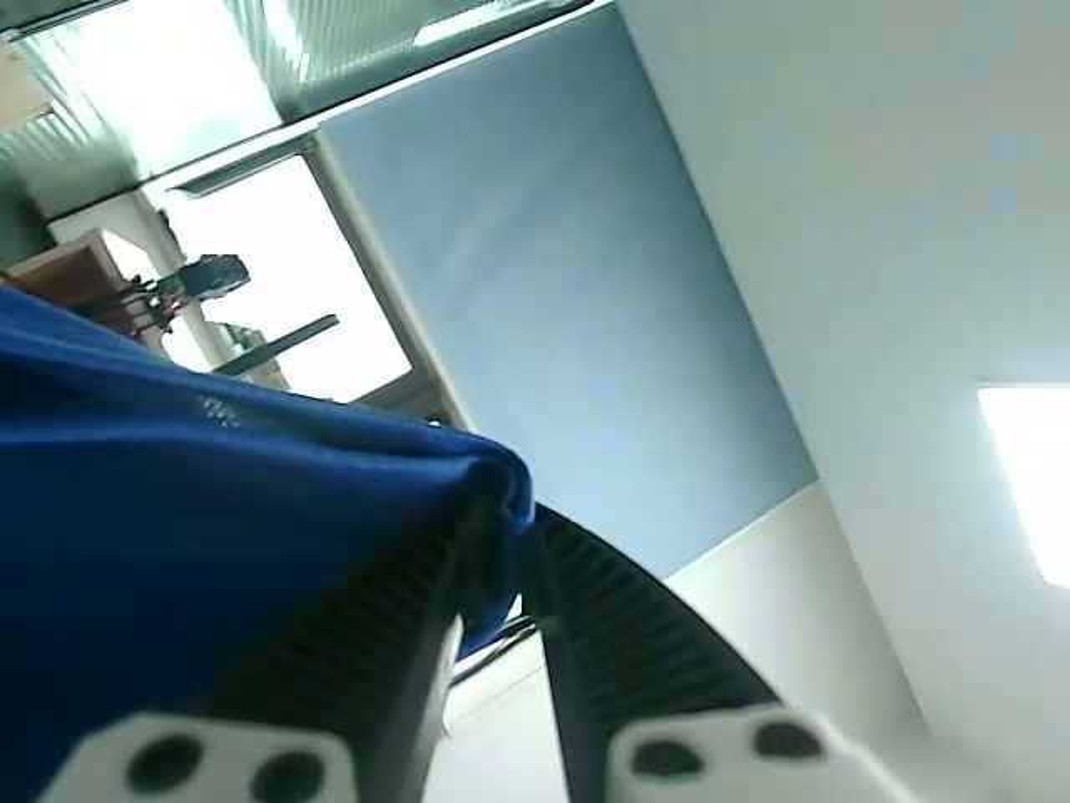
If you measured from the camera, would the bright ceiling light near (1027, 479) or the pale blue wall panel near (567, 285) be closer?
Going with the bright ceiling light.
